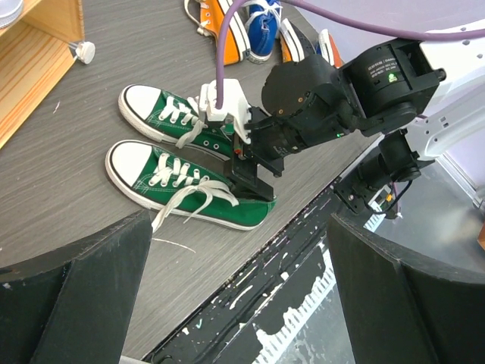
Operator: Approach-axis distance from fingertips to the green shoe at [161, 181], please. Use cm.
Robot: 19.4cm from the fingertips.
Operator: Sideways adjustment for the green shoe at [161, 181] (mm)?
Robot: Something like 117mm to the left.
